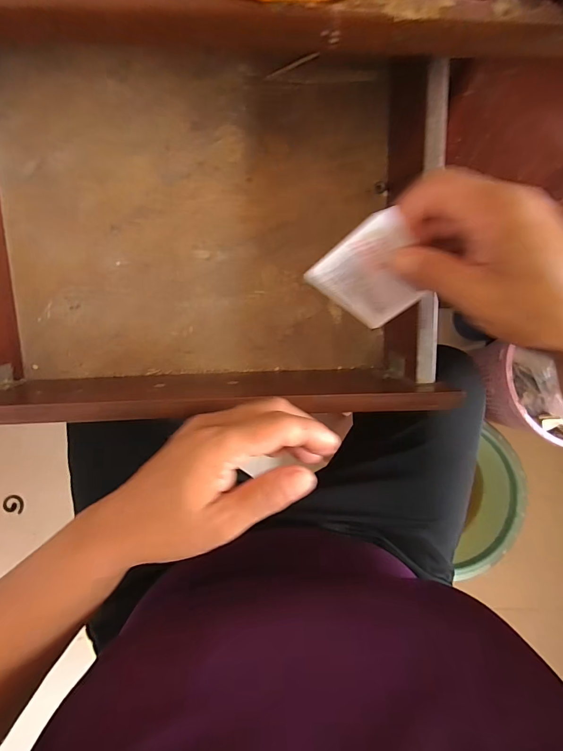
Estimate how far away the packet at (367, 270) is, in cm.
23.4
